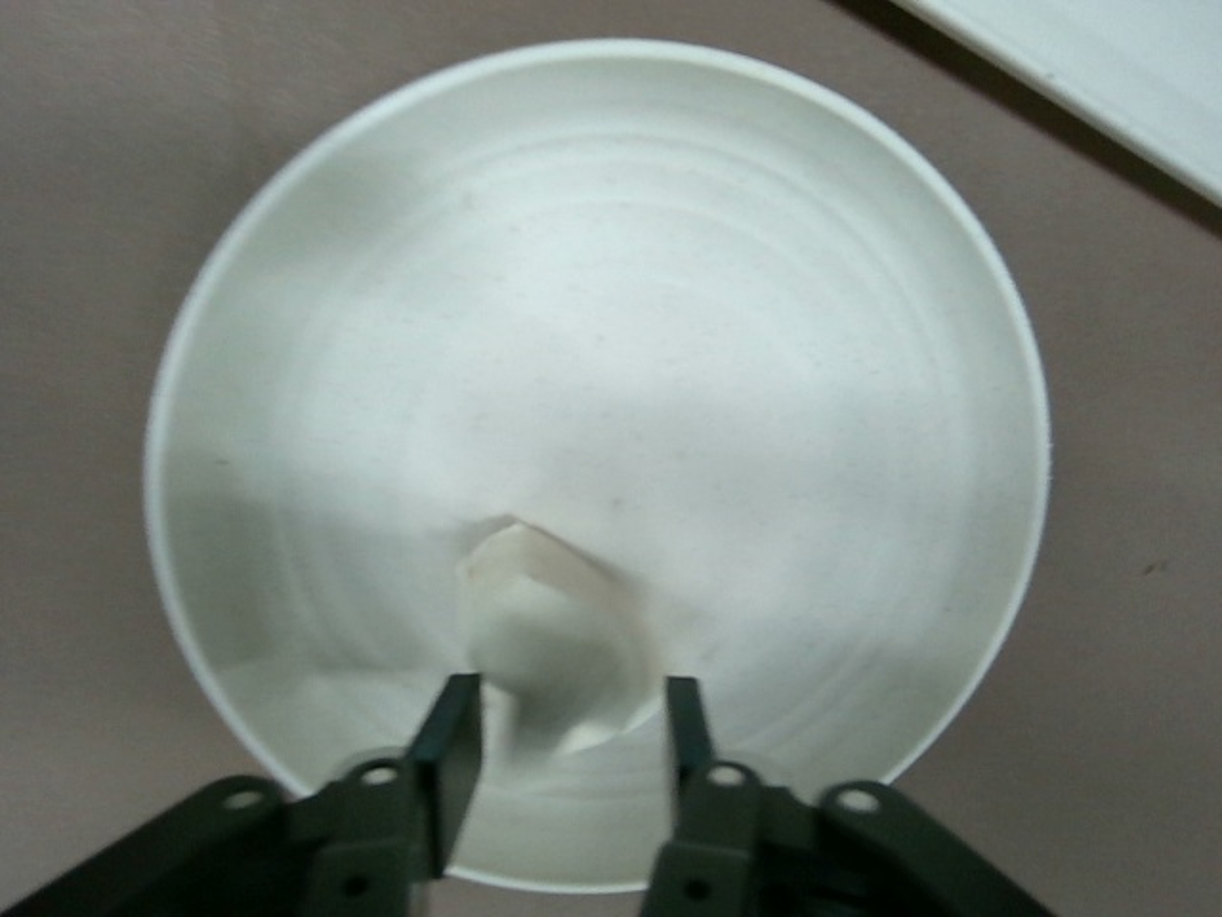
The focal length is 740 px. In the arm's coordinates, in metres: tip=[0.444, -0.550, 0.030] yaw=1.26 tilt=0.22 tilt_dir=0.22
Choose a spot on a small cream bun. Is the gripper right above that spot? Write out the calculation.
Small cream bun: at (545, 640)
Where the gripper would land: (567, 712)
Gap right in the image ≈ -0.004 m
Gap up in the image ≈ 0.020 m
Image right, in the arm's axes = (cos(yaw), sin(yaw)) = (cos(1.26), sin(1.26)) = (0.306, 0.952)
Image up, in the arm's axes = (-sin(yaw), cos(yaw)) = (-0.952, 0.306)
Move = gap right · image right + gap up · image up = -0.004 · (0.306, 0.952) + 0.020 · (-0.952, 0.306) = (-0.020, 0.002) m
Goal = tip + move = (0.444, -0.550) + (-0.020, 0.002) = (0.424, -0.548) m
Distance to move = √((-0.020)² + 0.002²) = 0.02010 m
Lined up (within 0.02 m)? 0.02010 ≥ 0.02, so no
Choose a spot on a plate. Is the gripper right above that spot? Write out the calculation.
Plate: at (764, 287)
Where the gripper would land: (567, 712)
Gap right in the image ≈ 0.049 m
Gap up in the image ≈ 0.097 m
Image right, in the arm's axes = (cos(yaw), sin(yaw)) = (cos(1.26), sin(1.26)) = (0.306, 0.952)
Image up, in the arm's axes = (-sin(yaw), cos(yaw)) = (-0.952, 0.306)
Move = gap right · image right + gap up · image up = 0.049 · (0.306, 0.952) + 0.097 · (-0.952, 0.306) = (-0.077, 0.076) m
Goal = tip + move = (0.444, -0.550) + (-0.077, 0.076) = (0.367, -0.474) m
Distance to move = √((-0.077)² + 0.076²) = 0.108 m
Lined up (within 0.02 m)? 0.108 ≥ 0.02, so no
